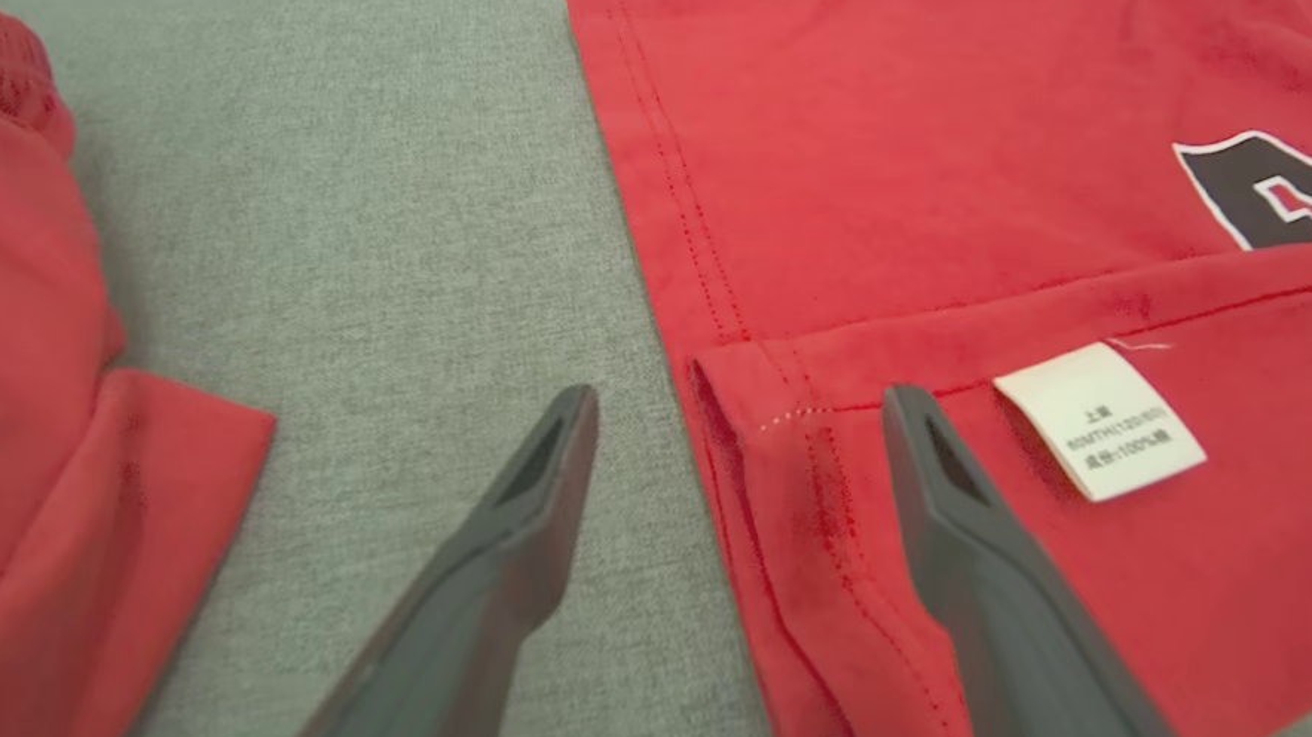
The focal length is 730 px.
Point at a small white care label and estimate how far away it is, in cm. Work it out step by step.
Pixel: (1121, 440)
Edges: (1052, 358), (1152, 481)
Size in the image = sqrt((1152 - 1052)^2 + (481 - 358)^2) = 159 px
Actual size: about 2.9 cm
Depth = focal length * actual size / size in the image = 730 * 2.9 / 159 = 13.3 cm
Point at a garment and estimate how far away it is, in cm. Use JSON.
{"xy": [1205, 135], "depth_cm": 18.8}
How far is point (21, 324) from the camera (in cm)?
12.0
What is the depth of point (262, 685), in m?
0.12
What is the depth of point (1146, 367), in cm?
14.4
